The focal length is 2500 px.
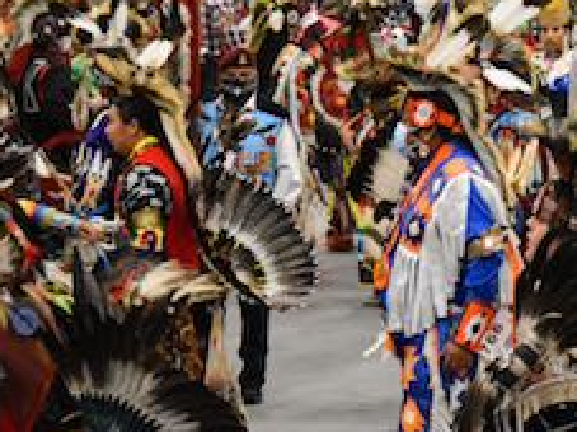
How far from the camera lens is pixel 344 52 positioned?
11.4 m

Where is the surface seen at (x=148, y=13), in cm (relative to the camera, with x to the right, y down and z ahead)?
(-56, -80, 999)

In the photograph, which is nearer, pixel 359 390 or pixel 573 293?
pixel 573 293

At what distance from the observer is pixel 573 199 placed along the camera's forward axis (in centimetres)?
479

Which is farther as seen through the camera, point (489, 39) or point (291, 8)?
point (291, 8)

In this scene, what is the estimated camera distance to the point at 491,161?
6.91m

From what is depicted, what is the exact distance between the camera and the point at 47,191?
26.2 feet

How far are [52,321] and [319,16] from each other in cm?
682

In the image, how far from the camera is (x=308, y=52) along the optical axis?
11381 millimetres

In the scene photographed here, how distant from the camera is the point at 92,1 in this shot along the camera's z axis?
1392 centimetres

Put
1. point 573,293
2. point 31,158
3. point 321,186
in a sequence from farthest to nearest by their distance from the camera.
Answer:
point 321,186 → point 31,158 → point 573,293

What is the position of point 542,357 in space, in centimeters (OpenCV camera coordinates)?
(47, 26, 458)

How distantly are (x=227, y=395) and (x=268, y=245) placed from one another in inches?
46.2

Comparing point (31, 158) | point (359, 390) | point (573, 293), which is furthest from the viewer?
point (359, 390)

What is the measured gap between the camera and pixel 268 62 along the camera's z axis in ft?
33.7

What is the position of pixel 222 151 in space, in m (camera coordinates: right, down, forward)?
(-0.27, -0.27, 10.29)

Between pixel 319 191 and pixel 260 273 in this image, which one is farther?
pixel 319 191

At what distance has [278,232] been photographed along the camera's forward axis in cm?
745

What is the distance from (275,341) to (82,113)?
1.41m

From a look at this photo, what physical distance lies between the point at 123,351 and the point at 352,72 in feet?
15.0

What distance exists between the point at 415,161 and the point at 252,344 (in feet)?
8.61

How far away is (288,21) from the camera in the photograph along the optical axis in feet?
36.9

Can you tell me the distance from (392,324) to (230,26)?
172 inches
